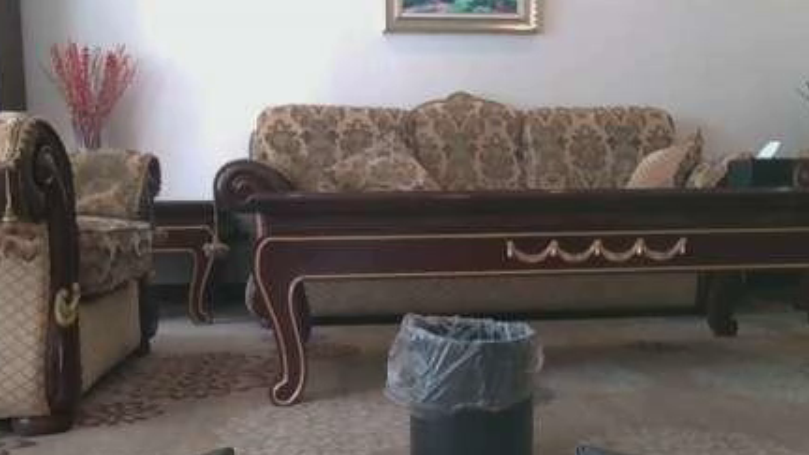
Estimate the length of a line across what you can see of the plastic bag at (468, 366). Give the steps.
Real size ≈ 25.3 cm
Edge pixels: (389, 363), (539, 370)
Size in the image = √((539 - 389)² + (370 - 363)²) = 150 px
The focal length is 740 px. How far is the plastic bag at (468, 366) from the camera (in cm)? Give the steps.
Depth = focal length · real size / size in the image = 740 · 25.3 / 150 = 124.8 cm
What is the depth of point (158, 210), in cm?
296.0
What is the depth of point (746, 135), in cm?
392.2
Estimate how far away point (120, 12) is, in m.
3.635
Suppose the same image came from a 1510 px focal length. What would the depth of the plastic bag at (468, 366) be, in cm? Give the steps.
Depth = focal length · real size / size in the image = 1510 · 25.3 / 150 = 254.7 cm
